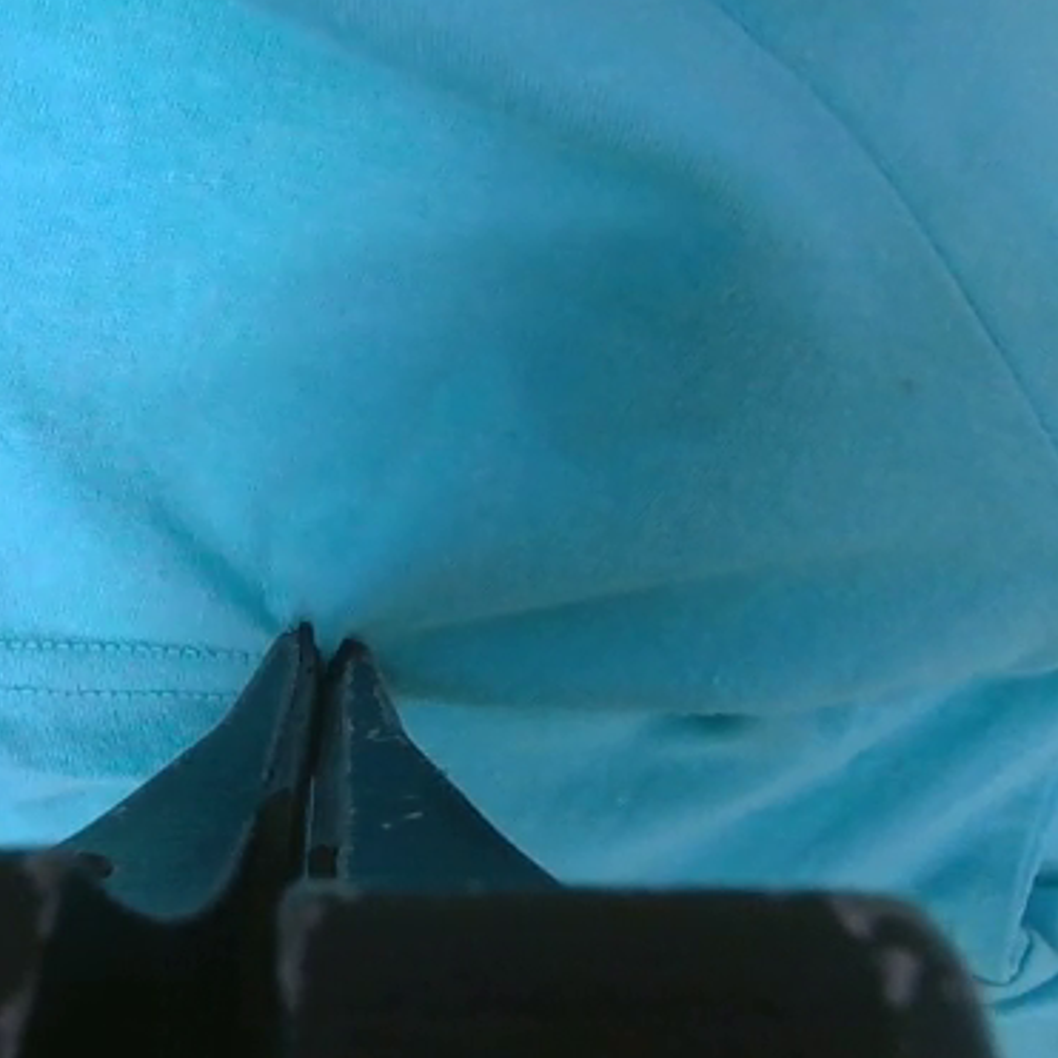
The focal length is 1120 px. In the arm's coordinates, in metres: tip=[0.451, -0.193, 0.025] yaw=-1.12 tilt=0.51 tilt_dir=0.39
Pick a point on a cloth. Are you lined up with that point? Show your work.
Cloth: at (674, 289)
Where the gripper would land: (331, 658)
Offset right in the image ≈ 0.042 m
Offset up in the image ≈ 0.050 m
Image right, in the arm's axes = (cos(yaw), sin(yaw)) = (cos(-1.12), sin(-1.12)) = (0.436, -0.900)
Image up, in the arm's axes = (-sin(yaw), cos(yaw)) = (0.900, 0.436)
Move = offset right × image right + offset up × image up = 0.042 × (0.436, -0.900) + 0.050 × (0.900, 0.436) = (0.063, -0.016) m
Goal = tip + move = (0.451, -0.193) + (0.063, -0.016) = (0.514, -0.209) m
Distance to move = √(0.063² + (-0.016)²) = 0.065 m
Lined up (within 0.02 m)? 0.065 ≥ 0.02, so no
